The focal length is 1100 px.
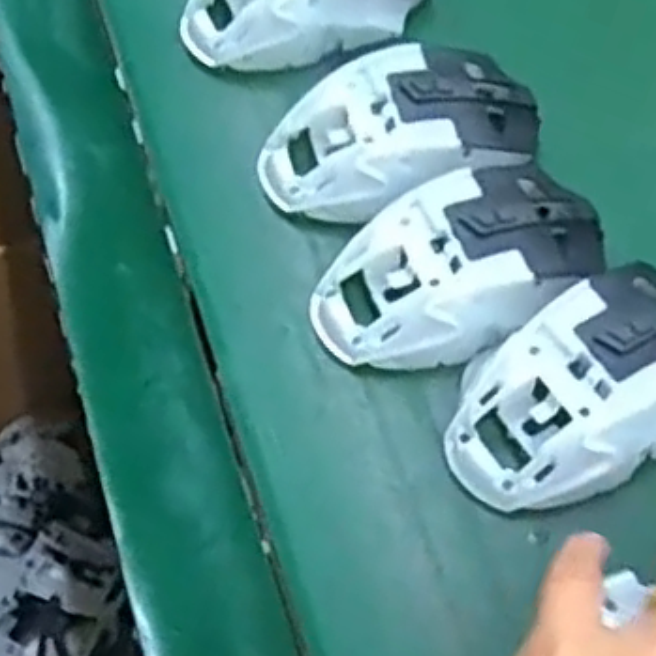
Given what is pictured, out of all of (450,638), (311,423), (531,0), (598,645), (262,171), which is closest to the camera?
(598,645)

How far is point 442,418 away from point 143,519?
116 mm

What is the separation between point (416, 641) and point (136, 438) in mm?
126

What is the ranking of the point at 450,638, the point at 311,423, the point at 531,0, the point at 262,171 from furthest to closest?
1. the point at 531,0
2. the point at 262,171
3. the point at 311,423
4. the point at 450,638

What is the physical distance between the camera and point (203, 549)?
1.290 ft

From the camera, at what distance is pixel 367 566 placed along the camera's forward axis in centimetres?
38.9

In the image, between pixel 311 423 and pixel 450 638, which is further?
pixel 311 423

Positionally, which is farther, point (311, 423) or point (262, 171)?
point (262, 171)

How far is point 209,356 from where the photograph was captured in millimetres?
431

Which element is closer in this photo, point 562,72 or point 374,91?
point 374,91

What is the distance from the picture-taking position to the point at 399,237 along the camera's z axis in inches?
16.37

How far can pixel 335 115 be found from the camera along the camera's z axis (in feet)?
1.47

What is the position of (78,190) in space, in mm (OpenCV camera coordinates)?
(-103, -56, 451)

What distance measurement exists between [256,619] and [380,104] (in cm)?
20.4

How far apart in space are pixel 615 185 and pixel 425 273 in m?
0.23

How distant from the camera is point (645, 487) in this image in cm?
39.5

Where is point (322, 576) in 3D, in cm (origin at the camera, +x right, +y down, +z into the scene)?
(-0.2, 8.7, 38.9)

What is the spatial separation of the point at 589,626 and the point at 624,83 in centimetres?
38.3

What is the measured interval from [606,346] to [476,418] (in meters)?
0.05

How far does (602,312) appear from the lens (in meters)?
0.40

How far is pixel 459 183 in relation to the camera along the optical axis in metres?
0.42

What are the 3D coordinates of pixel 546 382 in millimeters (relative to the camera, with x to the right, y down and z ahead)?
(77, 19, 388)

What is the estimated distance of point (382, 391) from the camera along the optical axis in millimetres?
419
